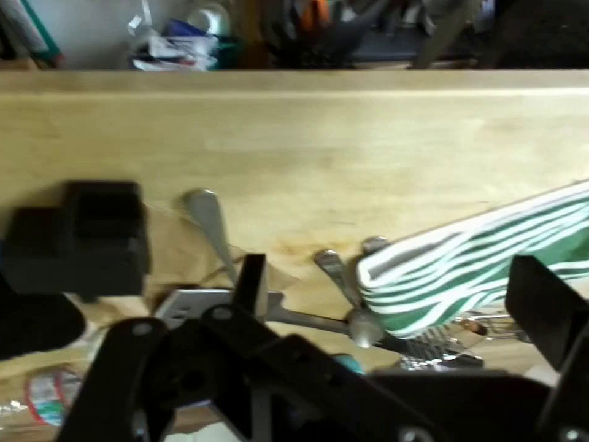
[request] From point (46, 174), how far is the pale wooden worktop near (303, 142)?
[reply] 6.6 inches.
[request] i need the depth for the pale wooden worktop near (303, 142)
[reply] 12.0 inches.
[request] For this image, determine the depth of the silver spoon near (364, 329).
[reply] 20.1 inches.
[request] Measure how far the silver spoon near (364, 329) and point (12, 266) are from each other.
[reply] 13.9 inches.
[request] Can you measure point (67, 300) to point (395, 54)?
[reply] 14.3 inches.
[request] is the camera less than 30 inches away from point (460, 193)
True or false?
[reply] True.
